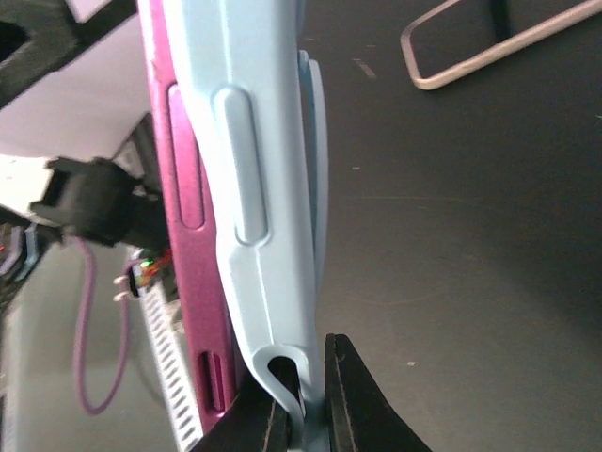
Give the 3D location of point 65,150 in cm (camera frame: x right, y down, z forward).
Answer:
(-42.9, -14.3, 67.5)

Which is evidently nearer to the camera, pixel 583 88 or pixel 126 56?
pixel 583 88

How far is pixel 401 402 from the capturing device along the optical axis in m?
0.248

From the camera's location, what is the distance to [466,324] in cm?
24.1

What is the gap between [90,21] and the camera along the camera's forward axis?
6.71 inches

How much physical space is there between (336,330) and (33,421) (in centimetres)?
53.8

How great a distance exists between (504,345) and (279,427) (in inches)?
8.30

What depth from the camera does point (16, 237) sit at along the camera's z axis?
2.569 ft

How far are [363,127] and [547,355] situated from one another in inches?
9.23

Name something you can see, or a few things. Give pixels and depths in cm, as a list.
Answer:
- light blue case (255, 188): 4.7 cm
- phone (183, 208): 5.8 cm

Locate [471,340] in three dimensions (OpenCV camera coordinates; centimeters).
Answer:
(11.2, 7.3, 23.6)

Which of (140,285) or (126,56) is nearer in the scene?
(140,285)

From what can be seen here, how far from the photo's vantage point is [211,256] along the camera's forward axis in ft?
0.198

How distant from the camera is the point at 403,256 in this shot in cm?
28.2

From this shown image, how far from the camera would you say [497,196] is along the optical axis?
0.839ft

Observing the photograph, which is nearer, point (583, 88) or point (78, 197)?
point (583, 88)

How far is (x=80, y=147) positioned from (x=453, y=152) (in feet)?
2.184

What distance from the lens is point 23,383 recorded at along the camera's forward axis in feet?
2.016
